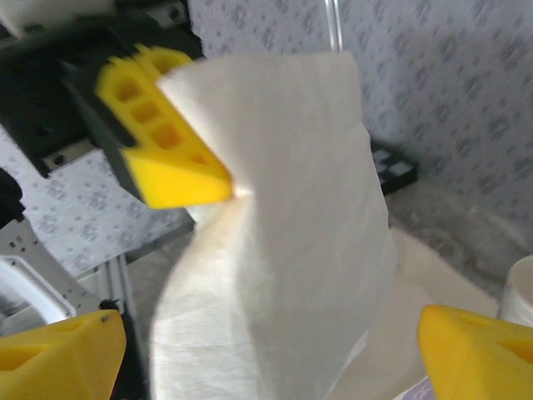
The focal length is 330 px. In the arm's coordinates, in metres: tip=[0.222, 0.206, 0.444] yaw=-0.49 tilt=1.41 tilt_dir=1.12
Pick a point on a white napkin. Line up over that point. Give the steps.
White napkin: at (275, 292)
Spot straight below the gripper: below the image
Gap right in the image ≈ -0.003 m
Gap up in the image ≈ 0.028 m
Image right, in the arm's axes = (cos(yaw), sin(yaw)) = (cos(-0.49), sin(-0.49)) = (0.882, -0.471)
Image up, in the arm's axes = (-sin(yaw), cos(yaw)) = (0.471, 0.882)
Move = gap right · image right + gap up · image up = -0.003 · (0.882, -0.471) + 0.028 · (0.471, 0.882) = (0.011, 0.026) m
New position = tip + move = (0.222, 0.206) + (0.011, 0.026) = (0.233, 0.232) m
Length of the move = √(0.011² + 0.026²) = 0.028 m
Already lined up (within 0.02 m)? 0.028 ≥ 0.02, so no
